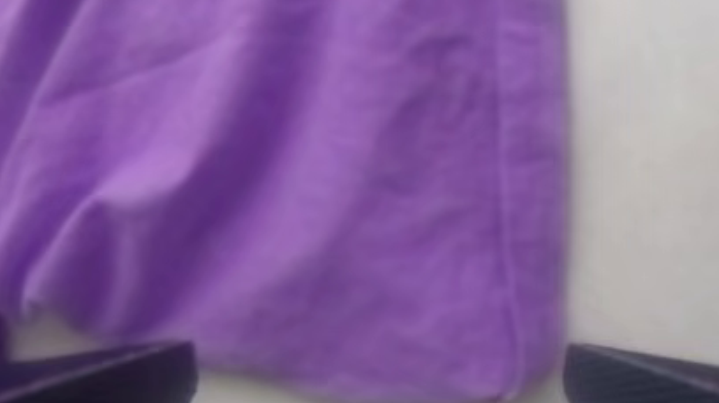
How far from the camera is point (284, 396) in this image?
0.206m

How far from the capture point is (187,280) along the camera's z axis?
0.202 metres

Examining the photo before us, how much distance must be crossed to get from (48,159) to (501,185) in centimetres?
19.0

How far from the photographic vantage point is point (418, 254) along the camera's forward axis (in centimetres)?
15.6

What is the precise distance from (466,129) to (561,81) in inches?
1.10

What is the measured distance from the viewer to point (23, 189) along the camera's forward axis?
240 millimetres

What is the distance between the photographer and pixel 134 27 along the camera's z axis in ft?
0.710

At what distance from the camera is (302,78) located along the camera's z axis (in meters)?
0.175

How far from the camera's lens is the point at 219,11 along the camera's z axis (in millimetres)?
197

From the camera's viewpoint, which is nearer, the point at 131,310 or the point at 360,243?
the point at 360,243

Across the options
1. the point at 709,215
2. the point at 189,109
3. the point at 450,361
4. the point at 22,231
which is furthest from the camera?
the point at 22,231

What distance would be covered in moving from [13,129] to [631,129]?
0.255 m

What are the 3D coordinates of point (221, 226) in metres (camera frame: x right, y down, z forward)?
(-0.044, 0.008, 0.191)

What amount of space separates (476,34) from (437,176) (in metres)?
0.039

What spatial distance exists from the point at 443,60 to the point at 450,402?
92 mm

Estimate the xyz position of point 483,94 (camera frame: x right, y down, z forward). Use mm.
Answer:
(32, -28, 155)

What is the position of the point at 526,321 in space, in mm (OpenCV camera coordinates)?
(42, 30, 148)

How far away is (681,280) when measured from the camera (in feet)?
0.446

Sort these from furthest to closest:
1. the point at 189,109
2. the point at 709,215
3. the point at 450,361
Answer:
the point at 189,109 > the point at 450,361 > the point at 709,215

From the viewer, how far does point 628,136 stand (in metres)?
0.139

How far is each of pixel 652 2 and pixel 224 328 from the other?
0.524ft

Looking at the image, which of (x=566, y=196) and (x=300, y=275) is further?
(x=300, y=275)
